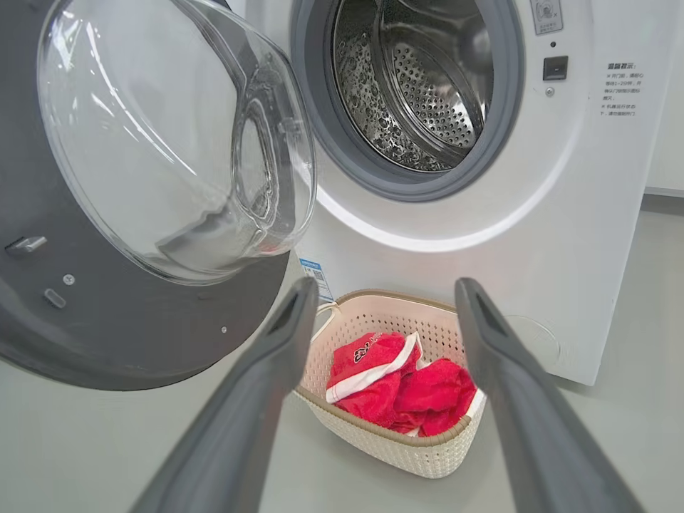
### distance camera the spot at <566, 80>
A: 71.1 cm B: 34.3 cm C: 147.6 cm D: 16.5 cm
B: 34.3 cm

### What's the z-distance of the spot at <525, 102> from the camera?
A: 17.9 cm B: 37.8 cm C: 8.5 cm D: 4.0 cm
B: 37.8 cm

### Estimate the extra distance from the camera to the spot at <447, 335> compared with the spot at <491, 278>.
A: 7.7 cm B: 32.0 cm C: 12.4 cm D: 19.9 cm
A: 7.7 cm

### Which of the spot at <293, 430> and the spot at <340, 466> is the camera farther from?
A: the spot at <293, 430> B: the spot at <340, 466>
A: the spot at <293, 430>

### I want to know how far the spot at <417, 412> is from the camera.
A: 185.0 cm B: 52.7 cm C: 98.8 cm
B: 52.7 cm

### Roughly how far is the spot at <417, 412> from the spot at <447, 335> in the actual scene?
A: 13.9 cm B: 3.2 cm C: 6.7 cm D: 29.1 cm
A: 13.9 cm

